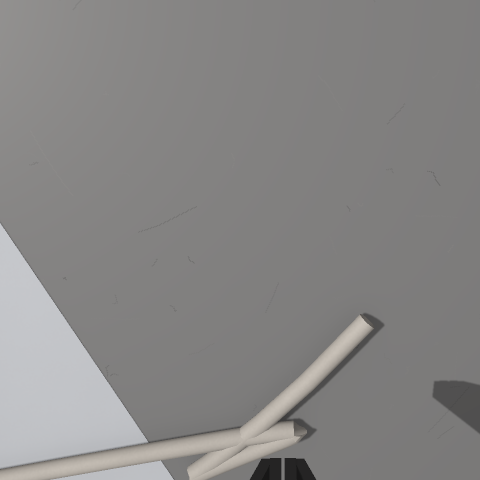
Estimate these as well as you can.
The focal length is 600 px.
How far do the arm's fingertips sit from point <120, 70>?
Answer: 0.113m
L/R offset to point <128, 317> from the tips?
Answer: Left: 0.048m
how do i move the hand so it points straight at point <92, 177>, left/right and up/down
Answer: Left: 0.056m / up: 0.046m
